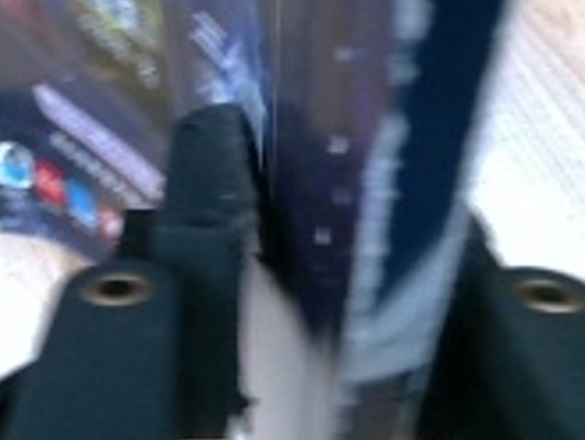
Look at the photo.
Q: Along the viewing direction, how far away is the point at (501, 243)?
A: Approximately 26.1 centimetres
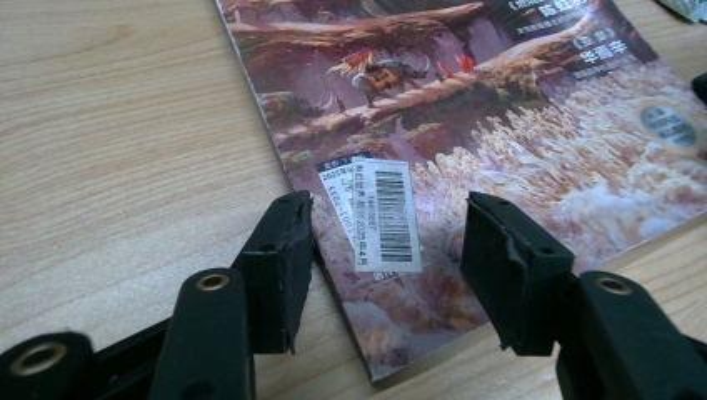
Q: Along the viewing direction, how far away is the bare table at (125, 125)?
A: Approximately 12.0 centimetres
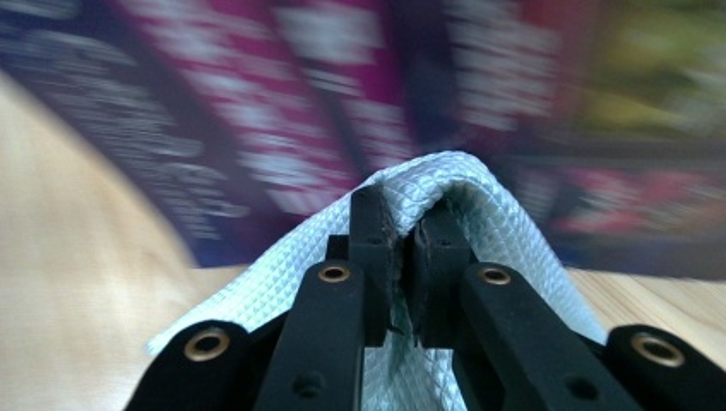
Q: Along the viewing direction, how far away is the cloth at (446, 194)?
A: Approximately 9.9 centimetres
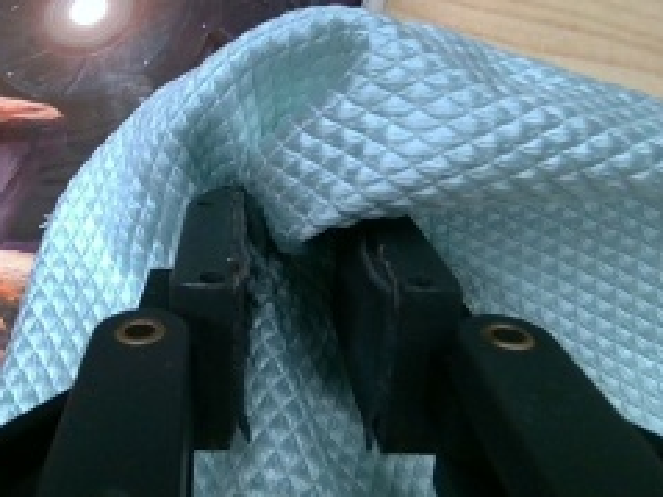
Q: Along the viewing direction, how far away is the point at (206, 420)?
A: Approximately 7.5 centimetres
